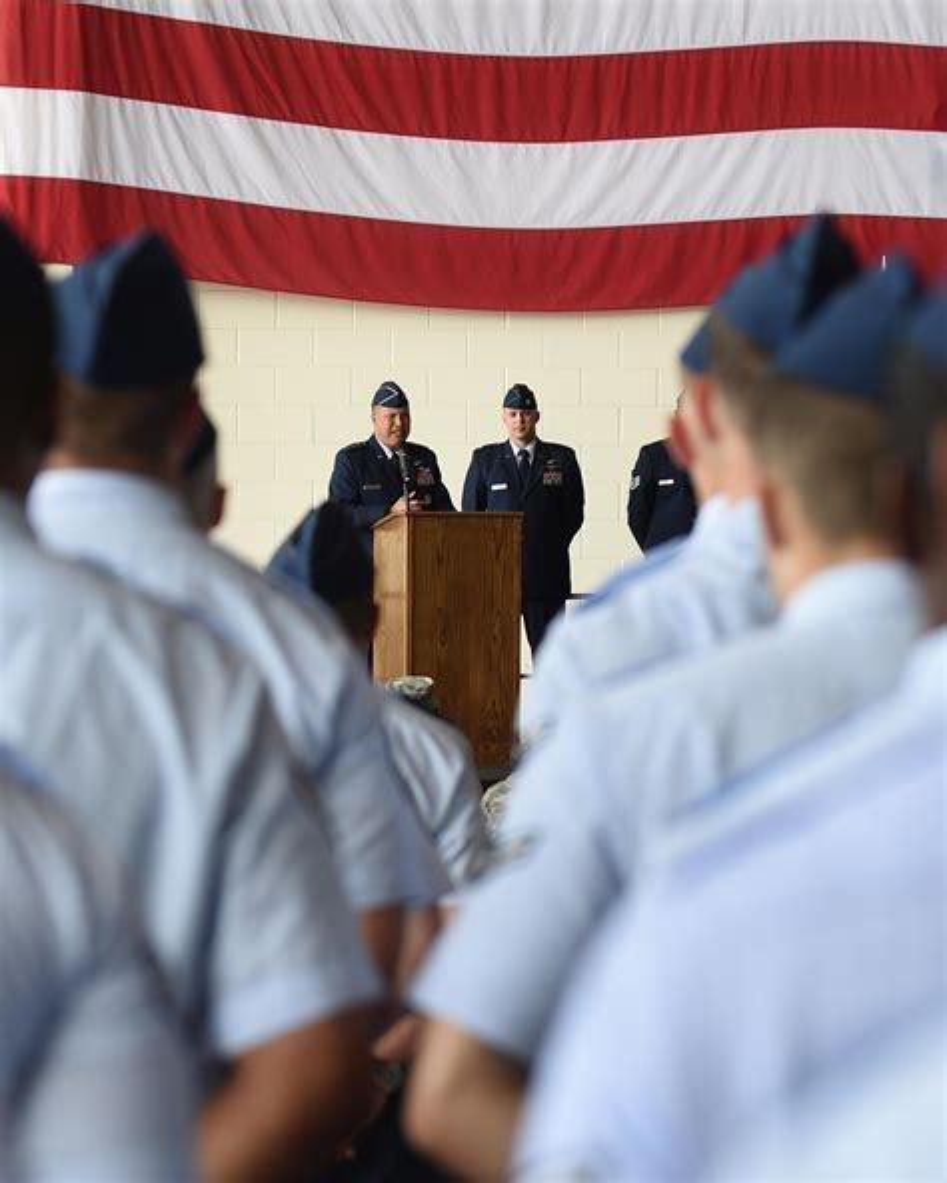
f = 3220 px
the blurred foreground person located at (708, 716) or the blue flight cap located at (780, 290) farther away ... the blue flight cap
